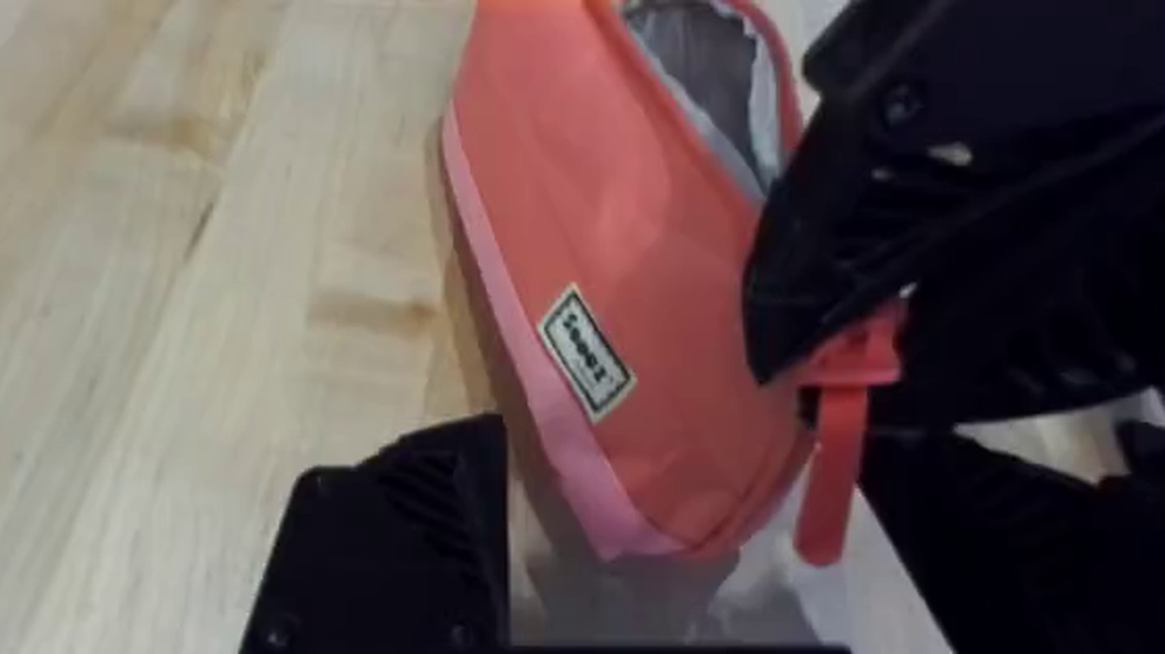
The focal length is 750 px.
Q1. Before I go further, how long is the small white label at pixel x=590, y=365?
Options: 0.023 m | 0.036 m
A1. 0.036 m

